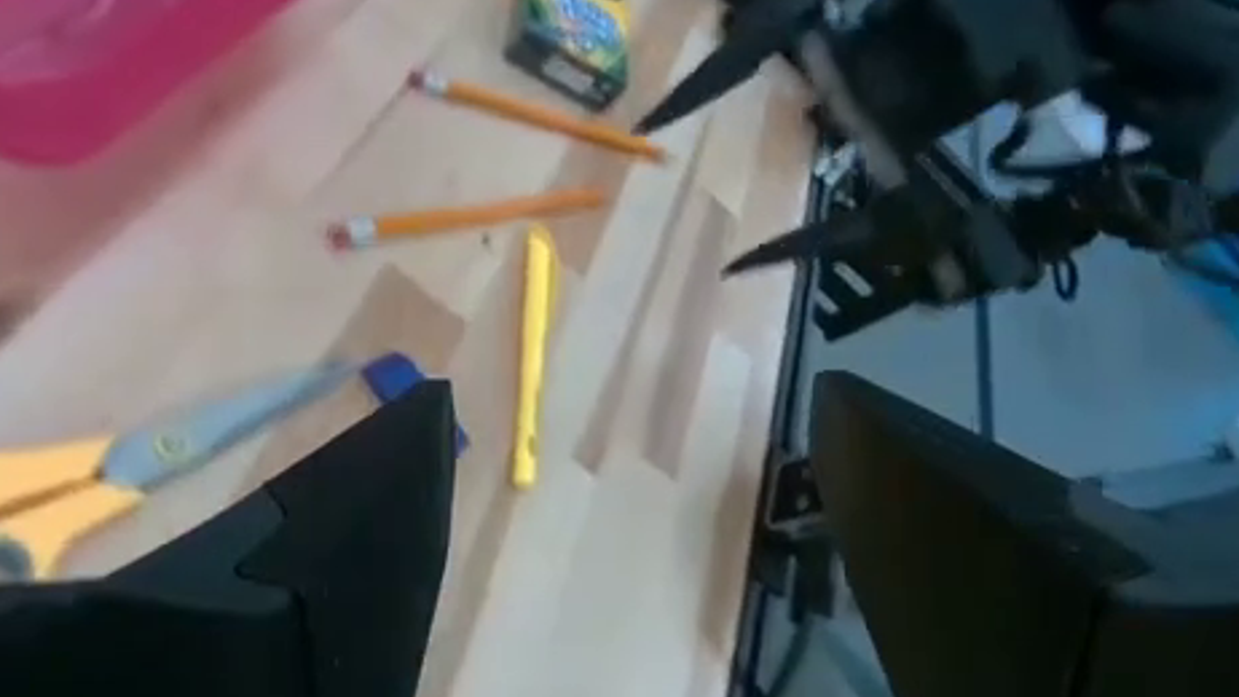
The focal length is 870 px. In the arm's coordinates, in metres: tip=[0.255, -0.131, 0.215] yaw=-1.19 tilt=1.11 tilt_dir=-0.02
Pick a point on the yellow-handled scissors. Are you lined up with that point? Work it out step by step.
Yellow-handled scissors: at (22, 499)
Going straight down, the gripper lands at: (113, 675)
Error right in the image: about -0.039 m
Error up in the image: about 0.043 m
Image right, in the arm's axes = (cos(yaw), sin(yaw)) = (cos(-1.19), sin(-1.19)) = (0.372, -0.928)
Image up, in the arm's axes = (-sin(yaw), cos(yaw)) = (0.928, 0.372)
Move = error right * image right + error up * image up = -0.039 * (0.372, -0.928) + 0.043 * (0.928, 0.372) = (0.025, 0.052) m
Goal = tip + move = (0.255, -0.131) + (0.025, 0.052) = (0.280, -0.079) m
Distance to move = sqrt(0.025^2 + 0.052^2) = 0.058 m
Lined up (within 0.02 m)? 0.058 >= 0.02, so no
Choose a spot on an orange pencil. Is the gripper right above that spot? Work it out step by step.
Orange pencil: at (457, 92)
Going straight down, the gripper lands at: (113, 675)
Error right in the image: about 0.090 m
Error up in the image: about 0.295 m
Image right, in the arm's axes = (cos(yaw), sin(yaw)) = (cos(-1.19), sin(-1.19)) = (0.372, -0.928)
Image up, in the arm's axes = (-sin(yaw), cos(yaw)) = (0.928, 0.372)
Move = error right * image right + error up * image up = 0.090 * (0.372, -0.928) + 0.295 * (0.928, 0.372) = (0.307, 0.026) m
Goal = tip + move = (0.255, -0.131) + (0.307, 0.026) = (0.562, -0.105) m
Distance to move = sqrt(0.307^2 + 0.026^2) = 0.308 m
Lined up (within 0.02 m)? 0.308 >= 0.02, so no
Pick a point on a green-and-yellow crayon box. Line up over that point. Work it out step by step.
Green-and-yellow crayon box: at (564, 49)
Going straight down, the gripper lands at: (113, 675)
Error right in the image: about 0.143 m
Error up in the image: about 0.344 m
Image right, in the arm's axes = (cos(yaw), sin(yaw)) = (cos(-1.19), sin(-1.19)) = (0.372, -0.928)
Image up, in the arm's axes = (-sin(yaw), cos(yaw)) = (0.928, 0.372)
Move = error right * image right + error up * image up = 0.143 * (0.372, -0.928) + 0.344 * (0.928, 0.372) = (0.372, -0.005) m
Goal = tip + move = (0.255, -0.131) + (0.372, -0.005) = (0.627, -0.136) m
Distance to move = sqrt(0.372^2 + (-0.005)^2) = 0.372 m
Lined up already (within 0.02 m)? 0.372 >= 0.02, so no
